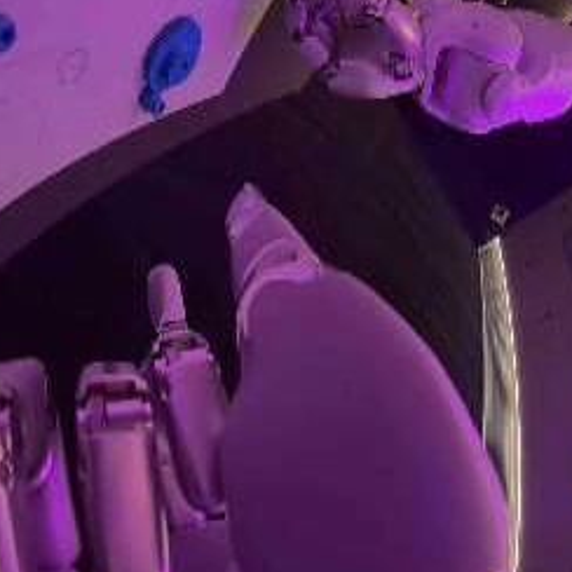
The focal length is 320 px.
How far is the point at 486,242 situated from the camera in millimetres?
2542

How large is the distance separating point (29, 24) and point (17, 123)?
0.06 metres

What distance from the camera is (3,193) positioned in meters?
0.18

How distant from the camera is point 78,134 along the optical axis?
0.22m

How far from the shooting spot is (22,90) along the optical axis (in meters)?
0.14

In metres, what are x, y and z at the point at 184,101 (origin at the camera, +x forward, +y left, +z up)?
(0.346, 0.118, 0.180)

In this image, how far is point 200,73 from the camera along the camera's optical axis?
33.0cm

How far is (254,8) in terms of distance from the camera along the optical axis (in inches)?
12.09

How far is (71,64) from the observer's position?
6.51 inches

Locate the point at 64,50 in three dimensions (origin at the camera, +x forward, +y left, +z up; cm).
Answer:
(15.2, 13.6, 12.6)

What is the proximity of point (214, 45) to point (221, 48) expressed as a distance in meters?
0.02

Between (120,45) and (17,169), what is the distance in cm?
10.7

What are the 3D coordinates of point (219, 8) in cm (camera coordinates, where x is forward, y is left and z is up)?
(26.0, 5.8, 21.6)

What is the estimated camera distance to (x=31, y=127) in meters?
0.17

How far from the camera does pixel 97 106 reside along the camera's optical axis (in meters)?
0.22
